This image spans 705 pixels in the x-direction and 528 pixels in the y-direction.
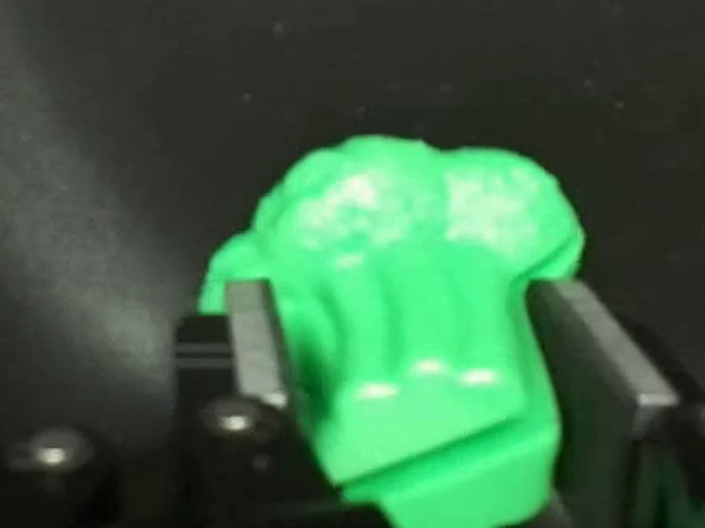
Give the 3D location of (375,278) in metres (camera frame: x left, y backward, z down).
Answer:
(-0.003, -0.170, 0.002)

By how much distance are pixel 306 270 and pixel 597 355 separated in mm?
41

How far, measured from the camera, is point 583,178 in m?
0.20

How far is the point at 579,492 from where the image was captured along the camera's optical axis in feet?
0.54

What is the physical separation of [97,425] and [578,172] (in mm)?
89

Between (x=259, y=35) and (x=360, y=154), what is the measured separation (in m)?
0.03

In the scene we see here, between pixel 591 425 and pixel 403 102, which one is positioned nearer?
pixel 591 425

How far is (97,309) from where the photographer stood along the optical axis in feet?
0.67

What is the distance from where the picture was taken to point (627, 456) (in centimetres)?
15.4

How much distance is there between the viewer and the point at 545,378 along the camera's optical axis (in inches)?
6.63

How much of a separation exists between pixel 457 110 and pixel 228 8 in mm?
41

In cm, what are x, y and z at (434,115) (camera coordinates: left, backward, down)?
(-1.3, -19.8, -2.4)

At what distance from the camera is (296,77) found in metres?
0.20

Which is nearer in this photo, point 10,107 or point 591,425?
point 591,425

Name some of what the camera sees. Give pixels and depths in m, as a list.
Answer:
- green broccoli (401, 232): 0.174 m

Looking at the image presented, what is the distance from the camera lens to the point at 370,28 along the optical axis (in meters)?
0.20

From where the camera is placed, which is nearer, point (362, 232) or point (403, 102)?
point (362, 232)

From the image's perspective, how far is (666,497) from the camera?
0.464 feet
